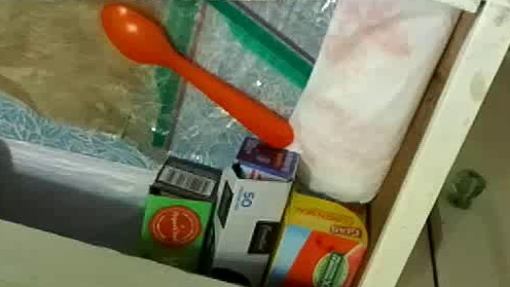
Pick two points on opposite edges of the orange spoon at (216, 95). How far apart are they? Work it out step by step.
Actual span ≈ 15.7 cm
Endpoints: (102, 8), (286, 149)
Apparent span = √((286 − 102)² + (149 − 8)²) = 232 px
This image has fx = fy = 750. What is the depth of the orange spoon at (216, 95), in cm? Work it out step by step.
Distance from the camera = focal length × actual span ÷ apparent span = 750 × 15.7 ÷ 232 = 50.8 cm
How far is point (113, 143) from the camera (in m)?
0.568
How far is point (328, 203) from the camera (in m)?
0.545
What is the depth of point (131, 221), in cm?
60.5
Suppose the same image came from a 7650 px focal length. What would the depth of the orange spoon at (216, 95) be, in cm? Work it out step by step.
Distance from the camera = focal length × actual span ÷ apparent span = 7650 × 15.7 ÷ 232 = 517.7 cm
